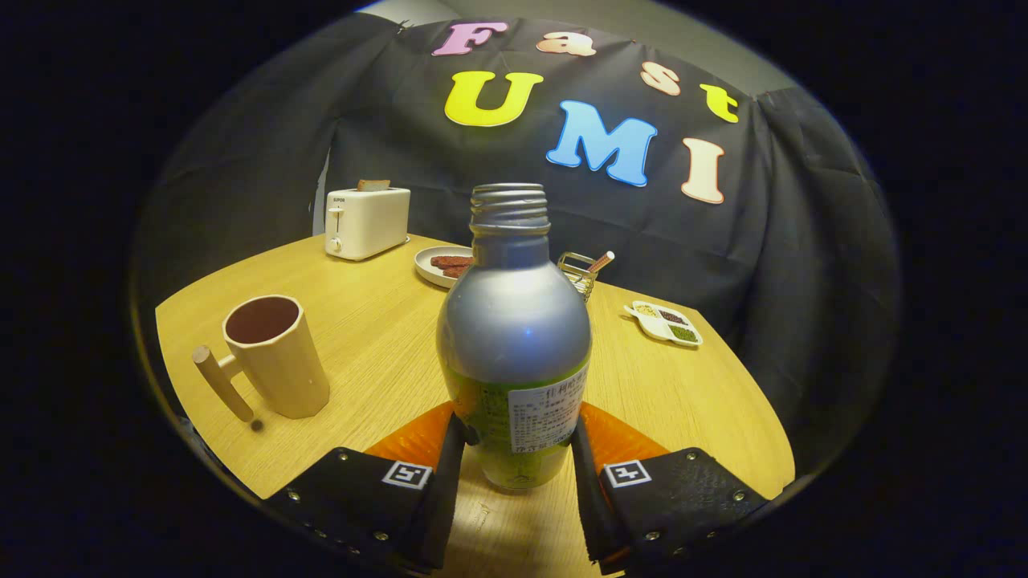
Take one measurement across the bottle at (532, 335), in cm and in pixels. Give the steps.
Actual size ~ 5.5 cm
Edges: (437, 335), (590, 335)
Apparent size = 590 - 437 = 153 px
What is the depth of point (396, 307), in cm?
37.4
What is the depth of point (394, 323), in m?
0.338
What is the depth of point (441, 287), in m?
0.463
